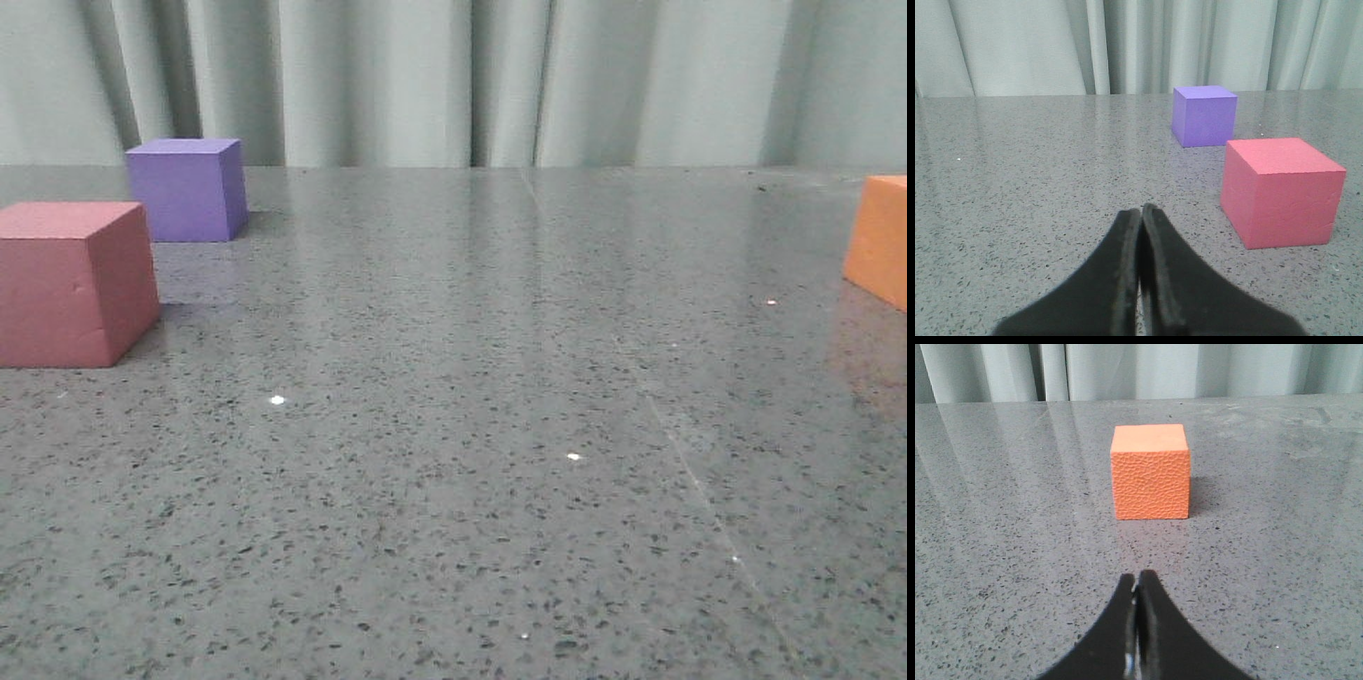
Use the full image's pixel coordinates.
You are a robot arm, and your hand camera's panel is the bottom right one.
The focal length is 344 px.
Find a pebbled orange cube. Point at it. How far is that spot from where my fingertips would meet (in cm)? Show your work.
Where the fingertips would meet: at (1145, 598), depth: about 11.7 cm
Pebbled orange cube: at (1150, 480), depth: about 26.2 cm
Ahead = object depth - fingertip depth = 26.2 - 11.7 = 14.5 cm
Right of the fingertips: about 0.8 cm
Down from the fingertips: about -4.9 cm
Straight-line distance = sqrt(ahead^2 + right^2 + down^2) = sqrt(14.5^2 + 0.8^2 + (-4.9)^2) = 15.3 cm
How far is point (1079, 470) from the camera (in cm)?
37.0
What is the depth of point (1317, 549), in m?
0.24
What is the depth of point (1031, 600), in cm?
20.8
